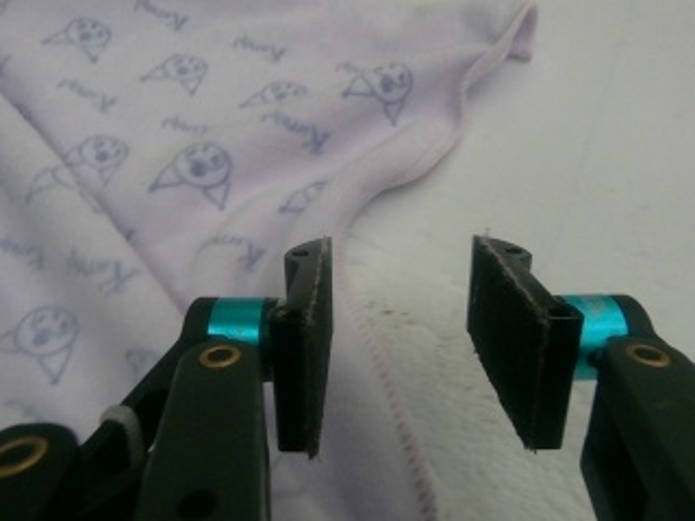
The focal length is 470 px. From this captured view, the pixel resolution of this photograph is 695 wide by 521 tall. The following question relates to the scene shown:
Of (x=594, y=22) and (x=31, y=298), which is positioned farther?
(x=594, y=22)

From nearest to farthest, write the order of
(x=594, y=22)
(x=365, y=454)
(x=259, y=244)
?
(x=365, y=454) < (x=259, y=244) < (x=594, y=22)

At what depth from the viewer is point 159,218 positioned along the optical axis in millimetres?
165

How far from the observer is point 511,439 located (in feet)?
0.412

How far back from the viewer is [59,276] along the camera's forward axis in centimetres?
13.4

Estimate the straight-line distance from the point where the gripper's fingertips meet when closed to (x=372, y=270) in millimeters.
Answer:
46

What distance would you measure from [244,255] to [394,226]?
0.174ft

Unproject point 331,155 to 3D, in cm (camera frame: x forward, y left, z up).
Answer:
(17.9, 0.6, 4.0)

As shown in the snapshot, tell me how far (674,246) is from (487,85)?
0.335ft

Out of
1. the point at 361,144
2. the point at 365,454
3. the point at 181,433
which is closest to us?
the point at 181,433

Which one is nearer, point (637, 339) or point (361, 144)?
point (637, 339)

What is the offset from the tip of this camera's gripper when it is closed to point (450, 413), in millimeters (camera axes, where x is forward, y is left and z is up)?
(18, -18, -36)

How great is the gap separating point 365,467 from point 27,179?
0.482 feet

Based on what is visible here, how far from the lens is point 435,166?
0.602ft

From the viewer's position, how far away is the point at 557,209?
169 mm

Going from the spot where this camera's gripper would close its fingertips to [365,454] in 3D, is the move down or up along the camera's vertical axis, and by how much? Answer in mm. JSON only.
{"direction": "down", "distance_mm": 34}

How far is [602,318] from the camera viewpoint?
75 mm

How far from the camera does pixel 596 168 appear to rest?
0.179 metres

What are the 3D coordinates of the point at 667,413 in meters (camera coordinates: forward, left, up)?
(0.057, -0.039, -0.019)

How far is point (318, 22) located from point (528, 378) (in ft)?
0.624

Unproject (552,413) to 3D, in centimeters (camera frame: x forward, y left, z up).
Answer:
(7.4, -3.3, -2.4)

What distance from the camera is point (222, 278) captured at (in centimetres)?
14.6

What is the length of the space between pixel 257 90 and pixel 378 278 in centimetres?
9.9

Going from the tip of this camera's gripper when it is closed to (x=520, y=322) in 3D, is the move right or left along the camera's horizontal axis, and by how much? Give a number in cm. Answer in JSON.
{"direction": "right", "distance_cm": 1.9}

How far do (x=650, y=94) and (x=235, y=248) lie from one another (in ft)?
0.614

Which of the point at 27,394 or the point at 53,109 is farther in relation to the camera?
the point at 53,109

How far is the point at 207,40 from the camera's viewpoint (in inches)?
8.28
